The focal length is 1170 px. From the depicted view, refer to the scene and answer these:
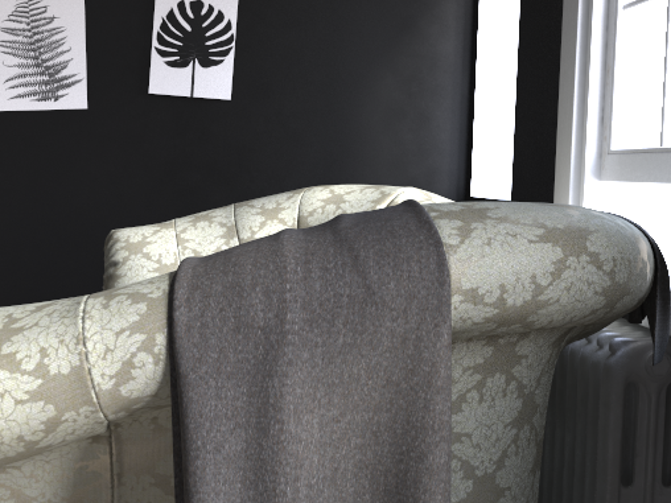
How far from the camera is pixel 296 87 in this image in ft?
19.4

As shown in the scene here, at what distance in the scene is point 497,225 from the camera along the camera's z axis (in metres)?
1.76

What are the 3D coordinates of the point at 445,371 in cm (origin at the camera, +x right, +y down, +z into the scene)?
(16, 17, 168)

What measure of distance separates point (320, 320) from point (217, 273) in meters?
0.16

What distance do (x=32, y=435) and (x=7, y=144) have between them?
14.4 feet

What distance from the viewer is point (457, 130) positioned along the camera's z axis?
237 inches

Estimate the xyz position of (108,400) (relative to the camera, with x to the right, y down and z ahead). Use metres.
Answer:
(-0.31, 0.21, 1.65)

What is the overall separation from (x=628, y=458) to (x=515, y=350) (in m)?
0.97

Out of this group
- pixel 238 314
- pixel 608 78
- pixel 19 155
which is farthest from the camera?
pixel 19 155

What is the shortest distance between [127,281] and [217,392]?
2.51 meters

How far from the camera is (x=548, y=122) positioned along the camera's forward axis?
15.0ft

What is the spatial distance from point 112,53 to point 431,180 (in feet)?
5.61

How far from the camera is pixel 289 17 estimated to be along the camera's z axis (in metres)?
5.90

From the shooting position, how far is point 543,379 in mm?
2120

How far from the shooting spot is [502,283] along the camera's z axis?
5.65 feet

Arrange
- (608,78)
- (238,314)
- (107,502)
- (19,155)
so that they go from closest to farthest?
(238,314), (107,502), (608,78), (19,155)

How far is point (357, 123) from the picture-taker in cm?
597

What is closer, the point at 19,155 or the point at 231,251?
the point at 231,251

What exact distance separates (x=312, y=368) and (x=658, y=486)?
1.37m

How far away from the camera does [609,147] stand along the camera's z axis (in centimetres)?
369

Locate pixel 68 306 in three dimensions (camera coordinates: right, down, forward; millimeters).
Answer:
(-381, 79, 1700)

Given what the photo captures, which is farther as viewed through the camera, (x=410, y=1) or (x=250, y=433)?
(x=410, y=1)

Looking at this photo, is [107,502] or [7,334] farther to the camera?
[107,502]
